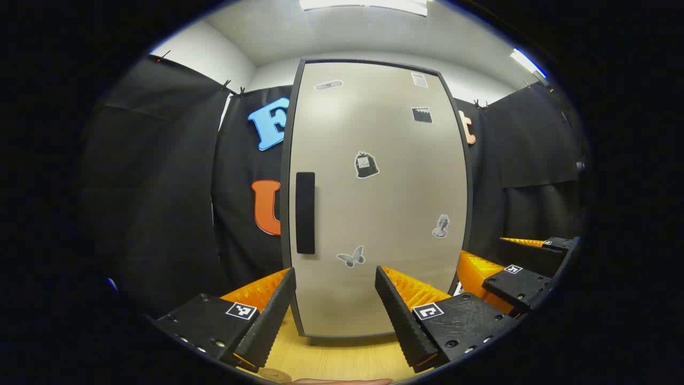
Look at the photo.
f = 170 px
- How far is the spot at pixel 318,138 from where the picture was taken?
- ~27.3 cm.
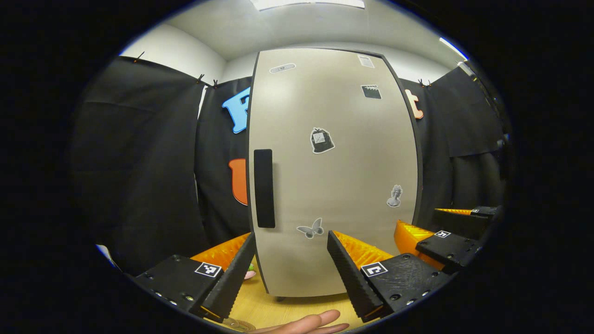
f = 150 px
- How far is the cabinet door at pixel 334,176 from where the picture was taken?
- ~20.3 cm.
